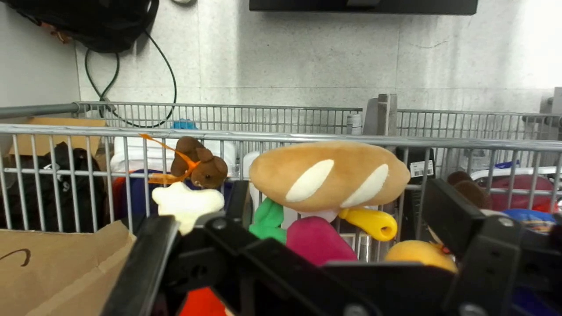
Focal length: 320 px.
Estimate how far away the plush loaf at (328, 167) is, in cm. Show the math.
True span: about 5.9 cm
Edges: (327, 141), (331, 210)
Span in pixels = sqrt((331 - 327)^2 + (210 - 141)^2) = 69 px
Distance from the camera = focal length * true span / span in pixels = 320 * 5.9 / 69 = 27.4 cm
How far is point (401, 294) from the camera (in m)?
0.086
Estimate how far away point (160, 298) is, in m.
0.088
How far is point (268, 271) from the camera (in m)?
0.086
